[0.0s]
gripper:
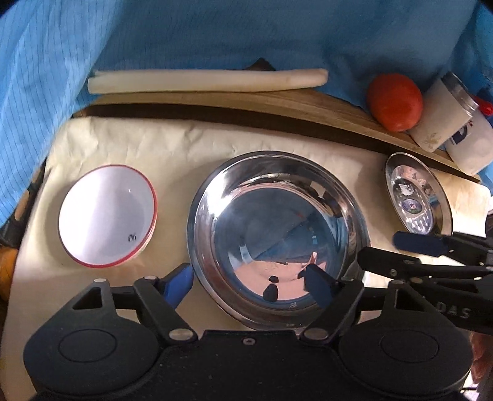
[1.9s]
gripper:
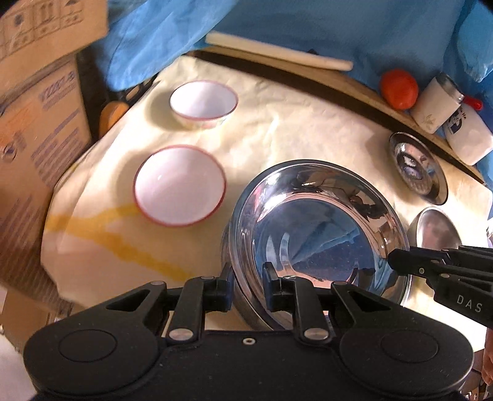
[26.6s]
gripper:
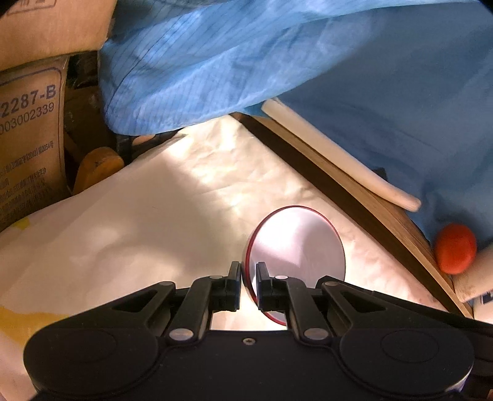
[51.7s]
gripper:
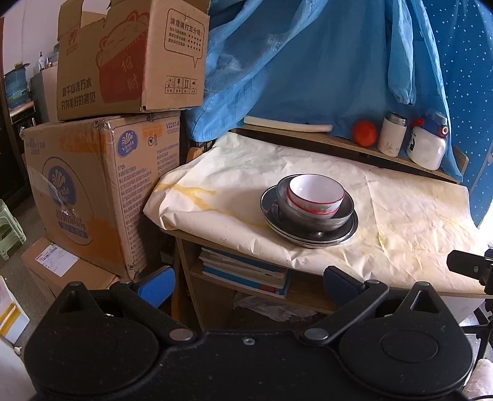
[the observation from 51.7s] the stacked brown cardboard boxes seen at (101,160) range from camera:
271 mm.
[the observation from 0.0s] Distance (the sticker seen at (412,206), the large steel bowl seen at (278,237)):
199 mm.
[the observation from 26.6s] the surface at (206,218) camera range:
219 mm.
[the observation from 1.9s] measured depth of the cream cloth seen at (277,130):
284 mm.
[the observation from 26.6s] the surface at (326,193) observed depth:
291 mm.
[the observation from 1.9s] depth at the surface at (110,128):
234 mm.
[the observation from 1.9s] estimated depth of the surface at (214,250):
209 mm.
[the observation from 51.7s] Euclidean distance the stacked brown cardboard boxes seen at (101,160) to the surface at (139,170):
71 mm.
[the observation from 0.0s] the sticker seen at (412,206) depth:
246 mm.
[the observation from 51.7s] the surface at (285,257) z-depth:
304 mm.
